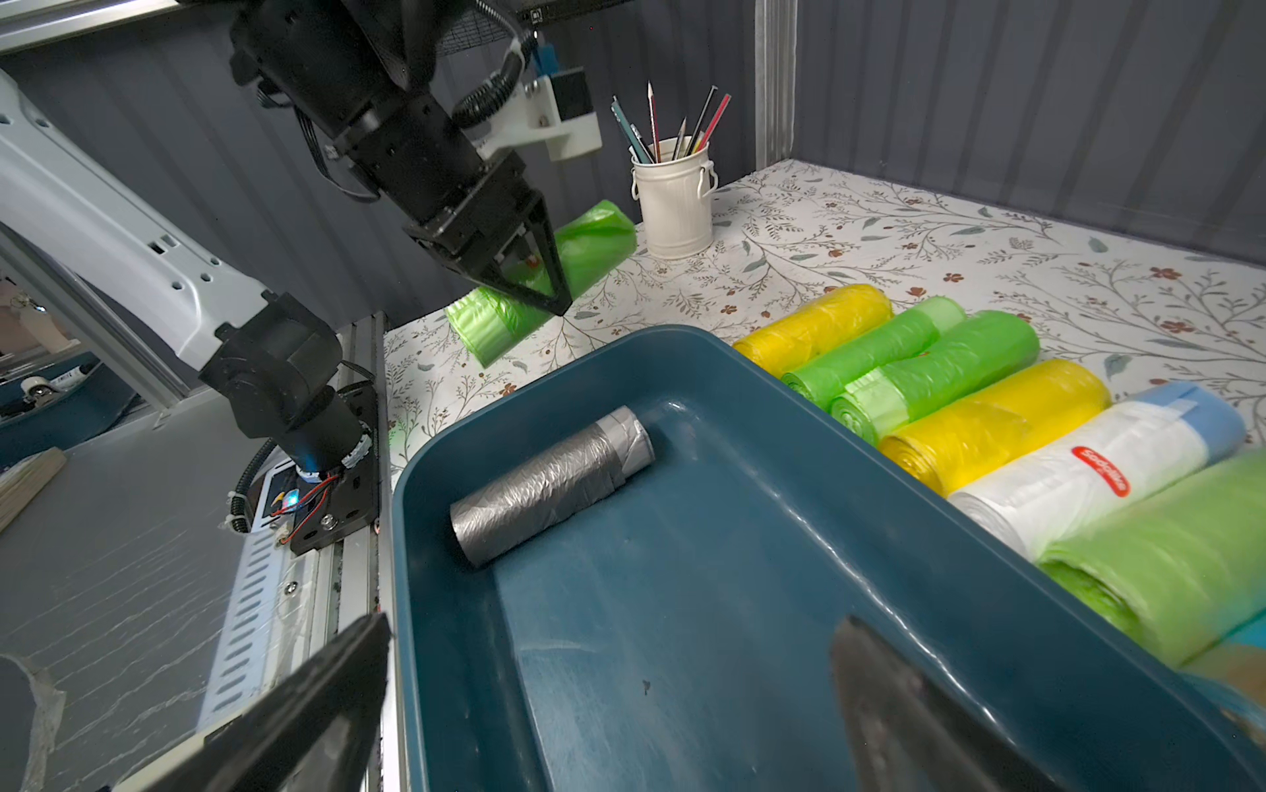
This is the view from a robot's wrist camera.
Looking at the grey roll @ (587, 466), how wide is it? Reply in plain English.
Answer:
A grasp on the grey roll @ (587, 466) requires a jaw opening of about 5 centimetres.
Please report the distance between the lens and the bright green roll @ (903, 336). Reply in plain English.
Answer:
From the viewpoint of this photo, the bright green roll @ (903, 336) is 34 centimetres away.
For this image, determine the depth of the grey roll @ (587, 466). Reply in plain English.
Answer:
The distance between the lens and the grey roll @ (587, 466) is 31 centimetres.
What's the overall length of the grey roll @ (587, 466)? Reply in plain English.
Answer:
Judging from the image, the grey roll @ (587, 466) is about 14 centimetres long.
Please determine how far apart the grey roll @ (587, 466) and the white roll @ (1136, 449) are. Reply in plain English.
Answer:
The distance separating the grey roll @ (587, 466) and the white roll @ (1136, 449) is roughly 30 centimetres.
